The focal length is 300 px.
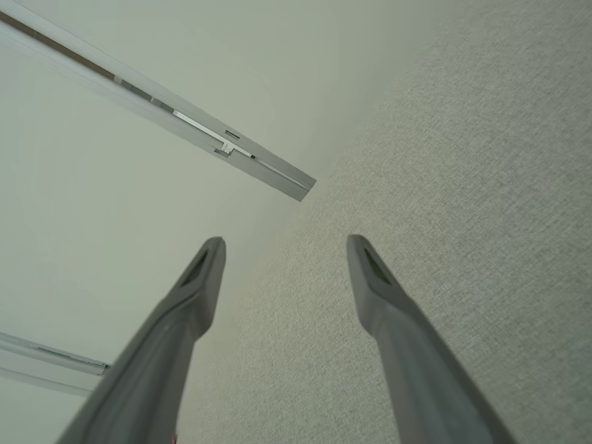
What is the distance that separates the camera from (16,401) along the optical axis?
0.936 metres

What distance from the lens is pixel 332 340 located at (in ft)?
0.852

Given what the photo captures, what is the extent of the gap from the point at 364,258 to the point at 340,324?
0.599 feet

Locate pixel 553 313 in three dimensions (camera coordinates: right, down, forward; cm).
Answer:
(12.2, 4.4, 14.9)

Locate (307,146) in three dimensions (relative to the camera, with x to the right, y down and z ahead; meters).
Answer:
(0.026, -0.182, 0.736)

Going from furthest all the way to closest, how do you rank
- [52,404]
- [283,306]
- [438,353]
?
[52,404] → [283,306] → [438,353]

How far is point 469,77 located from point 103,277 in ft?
3.243

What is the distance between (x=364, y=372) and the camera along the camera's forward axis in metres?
0.220

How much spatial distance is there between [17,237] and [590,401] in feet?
3.587

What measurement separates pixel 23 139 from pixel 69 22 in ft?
0.953

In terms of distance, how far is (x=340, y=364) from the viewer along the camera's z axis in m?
0.240

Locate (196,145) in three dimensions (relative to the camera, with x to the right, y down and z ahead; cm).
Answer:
(-23.7, -18.2, 70.4)

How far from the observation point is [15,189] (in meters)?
0.696

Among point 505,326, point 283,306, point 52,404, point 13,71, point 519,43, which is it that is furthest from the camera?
point 52,404

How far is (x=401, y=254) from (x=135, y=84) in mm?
655

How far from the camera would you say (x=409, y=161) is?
0.925 feet

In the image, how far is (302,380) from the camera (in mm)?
269

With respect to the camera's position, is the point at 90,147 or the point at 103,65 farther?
the point at 90,147

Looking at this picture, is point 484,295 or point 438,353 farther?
point 484,295

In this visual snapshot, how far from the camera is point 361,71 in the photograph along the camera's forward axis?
25.91 inches

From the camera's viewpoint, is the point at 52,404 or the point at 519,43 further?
the point at 52,404

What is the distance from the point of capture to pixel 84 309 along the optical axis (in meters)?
0.924

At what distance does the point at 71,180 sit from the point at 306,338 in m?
0.734
